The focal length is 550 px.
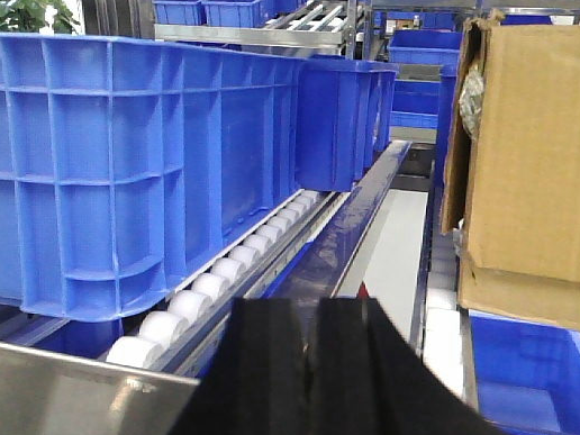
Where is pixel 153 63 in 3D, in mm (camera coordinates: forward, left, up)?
(365, 90, 101)

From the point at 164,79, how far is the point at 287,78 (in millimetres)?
304

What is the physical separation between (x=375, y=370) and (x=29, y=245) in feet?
1.107

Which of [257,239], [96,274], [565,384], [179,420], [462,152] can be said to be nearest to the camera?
[179,420]

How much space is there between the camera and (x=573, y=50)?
1.212 ft

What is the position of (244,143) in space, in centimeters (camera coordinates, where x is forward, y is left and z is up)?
(56.2, 4.6, 7.6)

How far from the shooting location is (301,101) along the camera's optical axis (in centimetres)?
75.1

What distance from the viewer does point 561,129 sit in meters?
0.379

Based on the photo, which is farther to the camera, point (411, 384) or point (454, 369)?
point (454, 369)

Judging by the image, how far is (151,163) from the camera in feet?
1.263

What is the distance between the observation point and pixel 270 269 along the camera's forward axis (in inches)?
22.95

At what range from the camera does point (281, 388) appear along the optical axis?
0.274 feet

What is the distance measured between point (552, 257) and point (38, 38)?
0.366 meters

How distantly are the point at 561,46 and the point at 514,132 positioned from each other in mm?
64

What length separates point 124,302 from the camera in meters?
0.383

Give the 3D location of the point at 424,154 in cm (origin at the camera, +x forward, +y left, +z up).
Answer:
(121.0, -29.4, 13.9)

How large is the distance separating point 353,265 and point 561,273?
0.519ft

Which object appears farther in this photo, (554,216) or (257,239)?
(257,239)

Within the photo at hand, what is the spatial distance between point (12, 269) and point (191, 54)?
7.68 inches

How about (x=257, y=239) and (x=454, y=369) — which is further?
(x=257, y=239)

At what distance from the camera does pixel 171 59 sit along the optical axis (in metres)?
0.384

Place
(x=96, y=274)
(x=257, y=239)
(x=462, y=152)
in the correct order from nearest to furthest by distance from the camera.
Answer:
1. (x=96, y=274)
2. (x=462, y=152)
3. (x=257, y=239)

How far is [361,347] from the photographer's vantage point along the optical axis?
95mm
